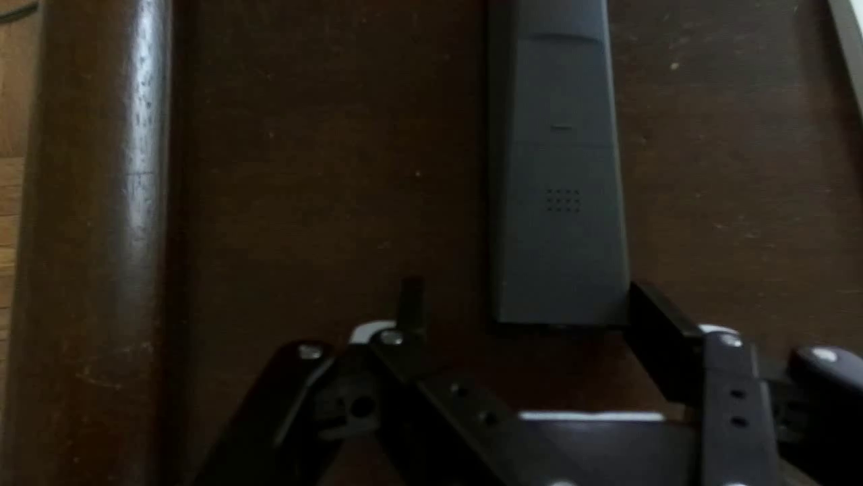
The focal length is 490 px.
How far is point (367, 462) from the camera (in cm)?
16.0
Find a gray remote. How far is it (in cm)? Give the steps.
Pixel: (560, 169)
Edge pixels: (488, 164), (618, 161)
Span in pixels = √((618 − 488)² + (164 − 161)²) = 130 px
Actual span ≈ 4.4 cm
Distance = focal length × actual span / span in pixels = 490 × 4.4 / 130 = 16.6 cm
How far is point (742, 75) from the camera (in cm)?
19.6
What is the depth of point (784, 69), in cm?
19.7
